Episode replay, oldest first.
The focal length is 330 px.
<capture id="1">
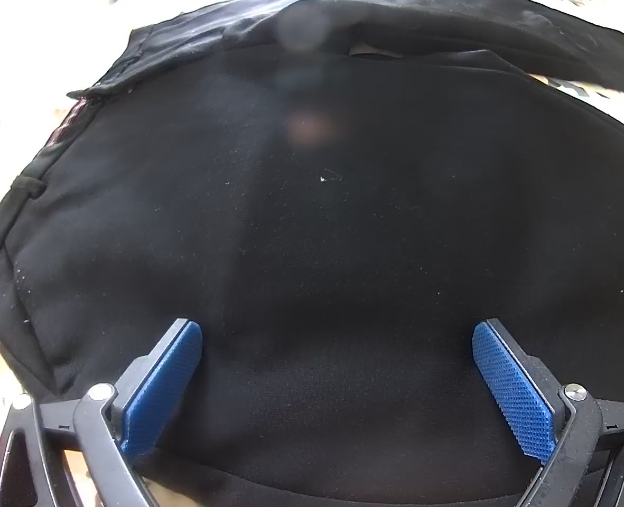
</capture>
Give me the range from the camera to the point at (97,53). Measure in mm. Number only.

323

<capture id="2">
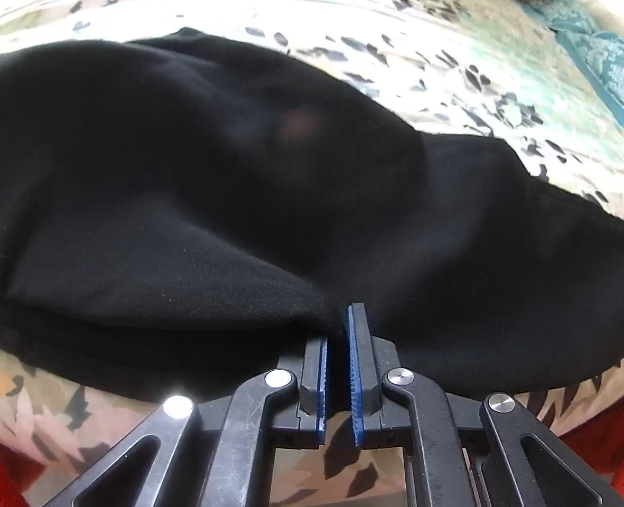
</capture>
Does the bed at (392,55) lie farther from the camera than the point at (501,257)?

Yes.

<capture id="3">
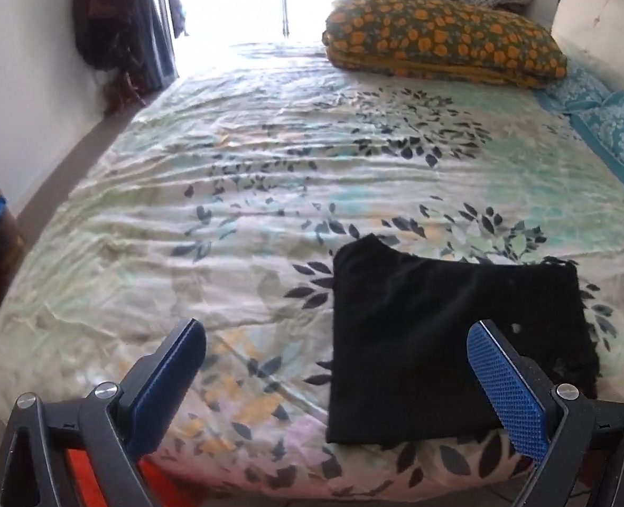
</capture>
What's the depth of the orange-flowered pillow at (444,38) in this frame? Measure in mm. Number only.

856

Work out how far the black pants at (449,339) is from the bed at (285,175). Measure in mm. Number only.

428

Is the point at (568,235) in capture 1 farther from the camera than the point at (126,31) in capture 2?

No.

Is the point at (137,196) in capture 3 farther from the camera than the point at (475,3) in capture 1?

Yes.

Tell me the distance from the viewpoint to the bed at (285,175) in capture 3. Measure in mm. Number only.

610

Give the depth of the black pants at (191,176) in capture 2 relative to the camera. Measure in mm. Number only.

146

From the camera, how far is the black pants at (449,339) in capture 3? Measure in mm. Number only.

314

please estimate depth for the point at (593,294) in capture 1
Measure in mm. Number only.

91

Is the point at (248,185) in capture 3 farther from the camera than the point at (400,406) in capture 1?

Yes.

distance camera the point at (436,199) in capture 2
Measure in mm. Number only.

169

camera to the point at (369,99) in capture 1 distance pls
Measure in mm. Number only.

141

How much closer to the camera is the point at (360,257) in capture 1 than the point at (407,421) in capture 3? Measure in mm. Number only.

161

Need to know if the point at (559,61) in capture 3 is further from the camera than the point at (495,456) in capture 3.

Yes.

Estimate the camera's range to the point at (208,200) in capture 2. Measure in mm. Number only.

147

